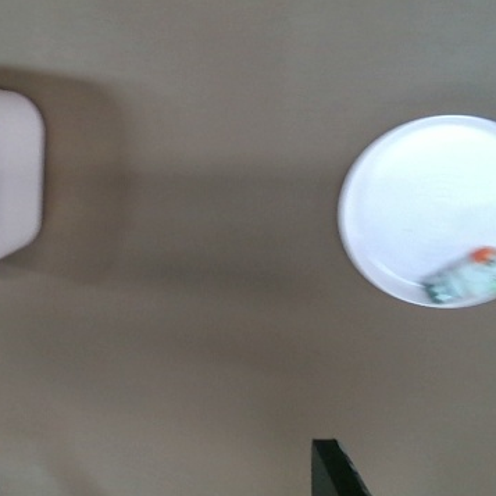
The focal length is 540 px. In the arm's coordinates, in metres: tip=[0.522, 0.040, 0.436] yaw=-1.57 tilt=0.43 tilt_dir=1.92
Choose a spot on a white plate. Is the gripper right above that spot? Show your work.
White plate: at (446, 186)
Where the gripper would land: (339, 214)
Error right in the picture: about 0.097 m
Error up in the picture: about 0.031 m
Picture right, in the arm's axes = (cos(yaw), sin(yaw)) = (cos(-1.57), sin(-1.57)) = (0.001, -1.000)
Picture up, in the arm's axes = (-sin(yaw), cos(yaw)) = (1.000, 0.001)
Move = error right * picture right + error up * picture up = 0.097 * (0.001, -1.000) + 0.031 * (1.000, 0.001) = (0.031, -0.097) m
New position = tip + move = (0.522, 0.040) + (0.031, -0.097) = (0.553, -0.057) m
Length of the move = sqrt(0.031^2 + (-0.097)^2) = 0.102 m
Lined up (within 0.02 m)? 0.102 >= 0.02, so no
